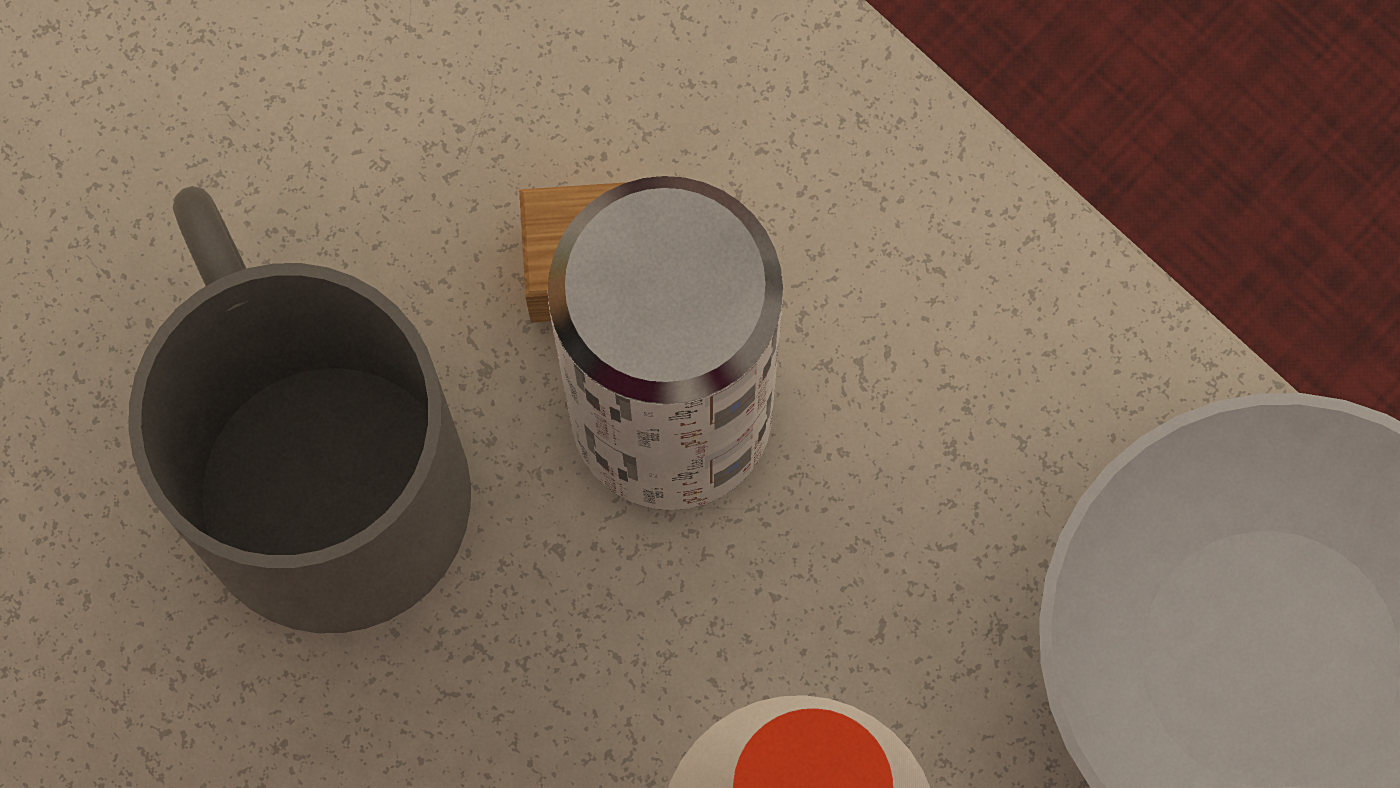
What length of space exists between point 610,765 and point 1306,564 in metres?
0.188

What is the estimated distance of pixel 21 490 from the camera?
2.814 ft

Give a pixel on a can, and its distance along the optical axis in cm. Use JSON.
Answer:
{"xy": [667, 339], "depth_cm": 72.8}

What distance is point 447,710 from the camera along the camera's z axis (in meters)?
0.844

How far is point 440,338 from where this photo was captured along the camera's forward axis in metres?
0.867

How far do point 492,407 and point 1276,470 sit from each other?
8.08 inches

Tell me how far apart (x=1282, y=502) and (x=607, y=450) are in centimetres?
18.1

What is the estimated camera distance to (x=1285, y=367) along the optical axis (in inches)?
61.48

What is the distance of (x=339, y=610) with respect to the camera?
2.679ft

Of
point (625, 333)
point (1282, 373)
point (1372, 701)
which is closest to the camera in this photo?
point (625, 333)

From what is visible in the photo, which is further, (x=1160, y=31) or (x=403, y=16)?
(x=1160, y=31)

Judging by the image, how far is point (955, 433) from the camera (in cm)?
86.1

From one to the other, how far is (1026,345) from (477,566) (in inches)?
6.16

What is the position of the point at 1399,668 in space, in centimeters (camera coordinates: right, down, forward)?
(18.1, 7.1, 84.2)

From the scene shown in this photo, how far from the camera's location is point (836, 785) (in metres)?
0.609

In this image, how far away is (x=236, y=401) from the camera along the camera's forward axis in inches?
33.53

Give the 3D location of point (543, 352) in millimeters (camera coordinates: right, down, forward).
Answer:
(-42, -11, 866)

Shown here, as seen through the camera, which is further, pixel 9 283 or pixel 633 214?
pixel 9 283
